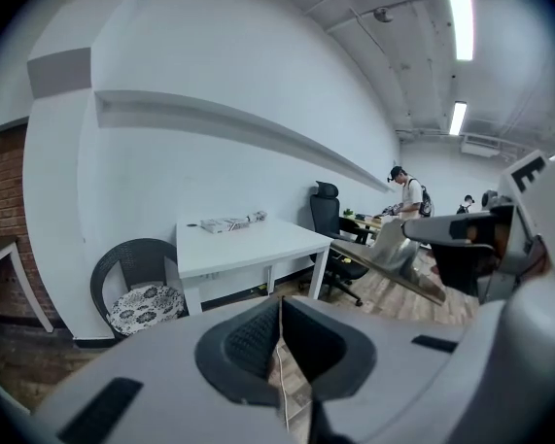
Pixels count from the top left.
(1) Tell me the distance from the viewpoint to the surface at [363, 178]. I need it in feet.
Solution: 7.6 feet.
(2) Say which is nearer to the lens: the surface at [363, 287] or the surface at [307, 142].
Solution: The surface at [307, 142].
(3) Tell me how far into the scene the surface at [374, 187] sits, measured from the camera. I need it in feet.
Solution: 9.2 feet.
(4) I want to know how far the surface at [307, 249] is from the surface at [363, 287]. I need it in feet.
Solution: 4.8 feet.
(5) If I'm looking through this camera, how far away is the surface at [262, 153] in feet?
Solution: 3.6 feet.
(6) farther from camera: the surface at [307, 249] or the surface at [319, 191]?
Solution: The surface at [319, 191].
